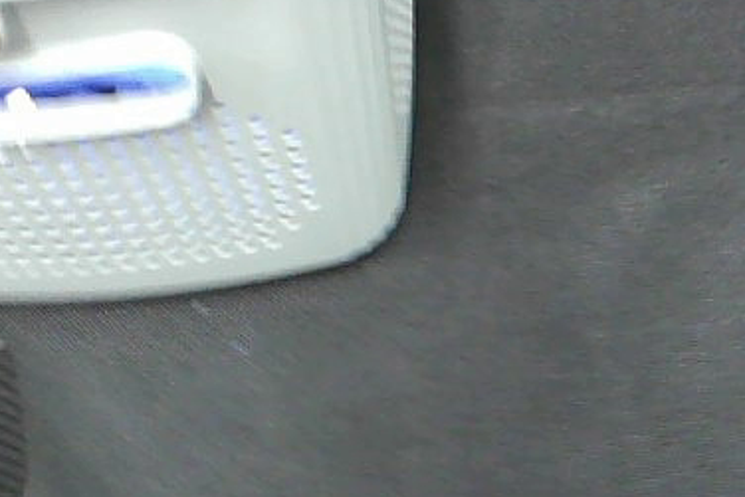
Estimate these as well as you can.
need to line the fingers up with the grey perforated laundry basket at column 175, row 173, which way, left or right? left
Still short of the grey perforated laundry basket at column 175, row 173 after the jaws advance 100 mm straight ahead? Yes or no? yes
